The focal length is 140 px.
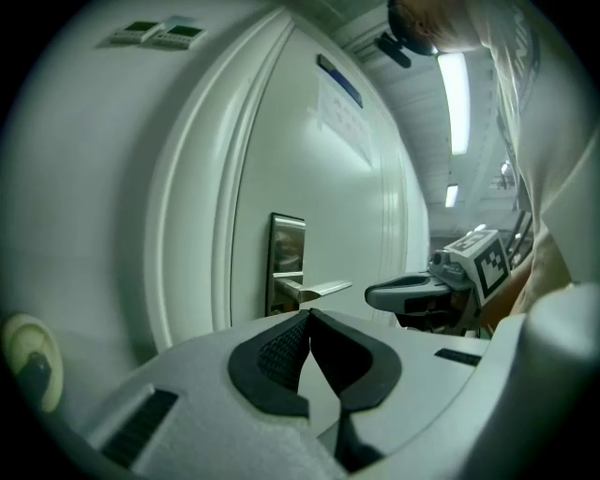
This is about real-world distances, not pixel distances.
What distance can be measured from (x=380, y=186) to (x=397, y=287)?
1.748 feet

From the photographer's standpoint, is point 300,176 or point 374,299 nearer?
point 374,299

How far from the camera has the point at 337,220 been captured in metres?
0.35

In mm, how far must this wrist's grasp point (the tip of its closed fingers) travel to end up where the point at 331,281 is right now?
250

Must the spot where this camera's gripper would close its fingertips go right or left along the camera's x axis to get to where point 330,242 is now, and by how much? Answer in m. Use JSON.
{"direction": "right", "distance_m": 0.058}

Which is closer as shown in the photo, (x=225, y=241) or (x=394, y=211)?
(x=225, y=241)

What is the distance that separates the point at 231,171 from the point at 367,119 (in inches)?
27.76

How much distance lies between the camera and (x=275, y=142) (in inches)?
9.05

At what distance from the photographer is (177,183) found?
0.12 meters

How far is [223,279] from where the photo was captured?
181mm

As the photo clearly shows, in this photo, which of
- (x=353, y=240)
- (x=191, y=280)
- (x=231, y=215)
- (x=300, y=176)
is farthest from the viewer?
(x=353, y=240)

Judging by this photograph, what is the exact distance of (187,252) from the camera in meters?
0.14

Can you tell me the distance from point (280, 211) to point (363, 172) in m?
0.37

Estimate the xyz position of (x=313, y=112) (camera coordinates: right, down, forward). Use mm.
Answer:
(27, -331, 290)

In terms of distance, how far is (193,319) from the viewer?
0.14 m

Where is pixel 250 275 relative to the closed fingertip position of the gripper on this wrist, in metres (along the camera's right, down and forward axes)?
(-0.090, 0.002, 0.102)

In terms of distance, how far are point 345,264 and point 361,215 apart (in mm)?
173

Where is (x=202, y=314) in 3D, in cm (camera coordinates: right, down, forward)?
(-13.2, 9.8, 15.1)

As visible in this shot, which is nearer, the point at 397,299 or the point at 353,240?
the point at 397,299

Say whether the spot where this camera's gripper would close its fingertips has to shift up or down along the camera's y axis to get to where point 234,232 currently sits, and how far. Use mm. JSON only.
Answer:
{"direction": "up", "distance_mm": 66}

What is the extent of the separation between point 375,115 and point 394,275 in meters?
0.91

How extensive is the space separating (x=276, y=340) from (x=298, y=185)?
26.1cm

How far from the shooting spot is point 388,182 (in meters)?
0.63

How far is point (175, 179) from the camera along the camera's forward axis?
0.393 feet

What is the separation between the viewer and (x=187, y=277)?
0.14m

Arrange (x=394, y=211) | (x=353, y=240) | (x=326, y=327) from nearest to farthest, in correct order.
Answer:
(x=326, y=327), (x=353, y=240), (x=394, y=211)

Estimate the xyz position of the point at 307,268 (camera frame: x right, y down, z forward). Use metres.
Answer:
(0.008, 0.059, 0.291)
